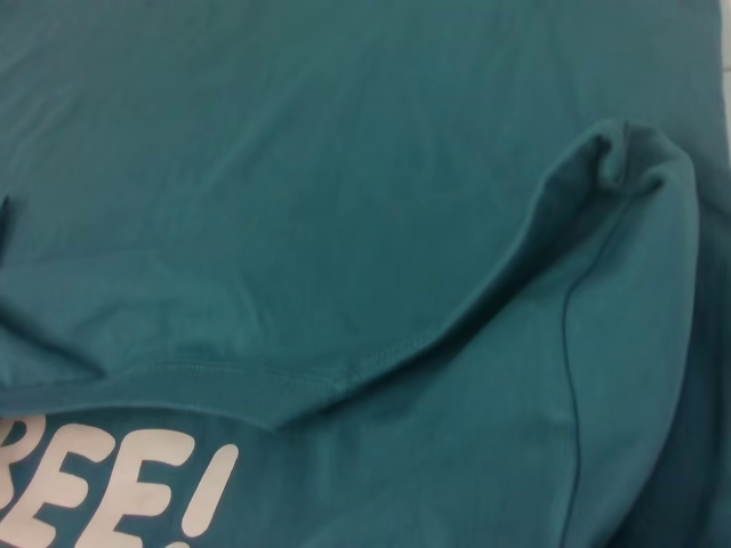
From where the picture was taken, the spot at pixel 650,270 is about 22.9 centimeters away.
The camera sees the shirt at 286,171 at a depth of 34.2 centimeters.
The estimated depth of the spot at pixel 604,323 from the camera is 23.7 centimeters.
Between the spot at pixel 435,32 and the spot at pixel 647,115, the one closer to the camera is the spot at pixel 647,115.
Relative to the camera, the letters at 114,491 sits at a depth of 27.8 centimeters.
